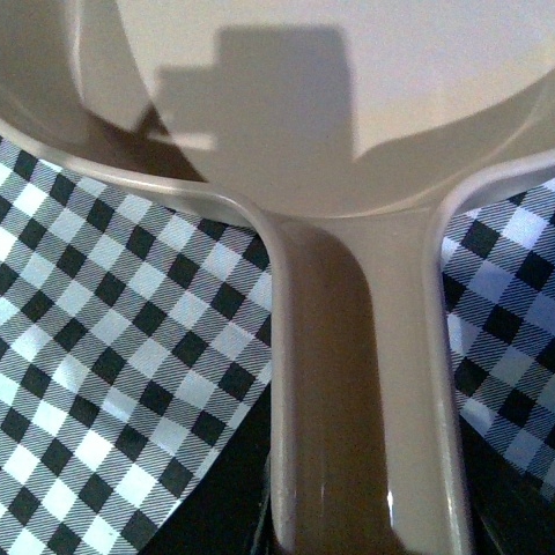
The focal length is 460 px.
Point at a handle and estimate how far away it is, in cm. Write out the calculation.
Pixel: (367, 480)
Opposite edges: (273, 395), (450, 382)
Size in the image = √((450 − 273)² + (395 − 382)²) = 177 px
Physical size ≈ 2.8 cm
Distance = focal length × physical size ÷ size in the image = 460 × 2.8 ÷ 177 = 7.3 cm
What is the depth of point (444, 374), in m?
0.072
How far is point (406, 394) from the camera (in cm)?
7.6
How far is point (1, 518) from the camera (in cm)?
16.2
